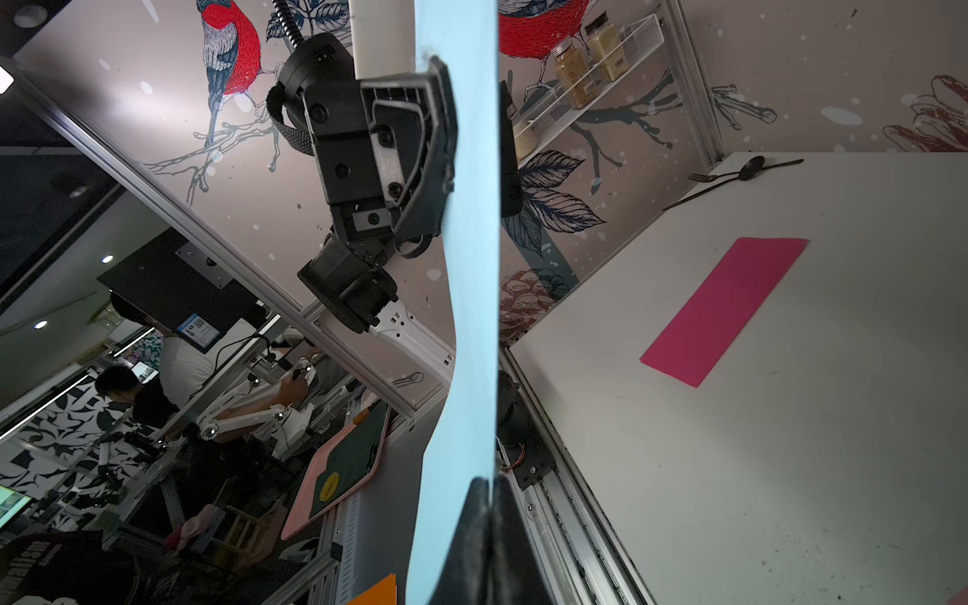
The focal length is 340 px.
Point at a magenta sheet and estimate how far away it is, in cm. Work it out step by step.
Location: (701, 333)
Opposite edges: (668, 374), (773, 238)
Span in pixels = sqrt((773 - 668)^2 + (374 - 238)^2) = 172 px
Real span: about 29.6 cm
Distance = focal length * real span / span in pixels = 340 * 29.6 / 172 = 58.5 cm
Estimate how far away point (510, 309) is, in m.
0.908
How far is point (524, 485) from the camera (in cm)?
55.2
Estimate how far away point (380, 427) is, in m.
0.936
